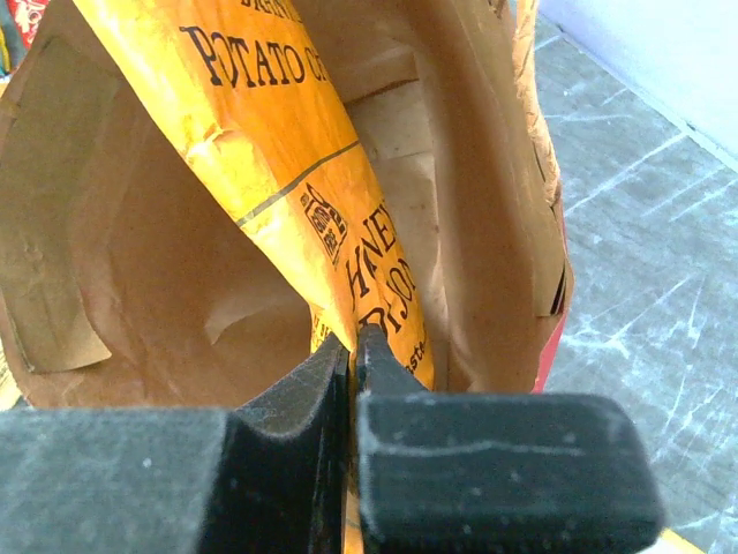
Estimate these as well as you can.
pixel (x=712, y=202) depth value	41.5 centimetres
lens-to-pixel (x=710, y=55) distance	36.3 centimetres
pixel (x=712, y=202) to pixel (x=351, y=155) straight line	40.9 centimetres
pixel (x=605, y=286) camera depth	41.3 centimetres
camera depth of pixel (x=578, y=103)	42.7 centimetres
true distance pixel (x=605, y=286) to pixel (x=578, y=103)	17.5 centimetres
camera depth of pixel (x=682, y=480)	39.7 centimetres
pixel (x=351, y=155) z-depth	15.9 centimetres
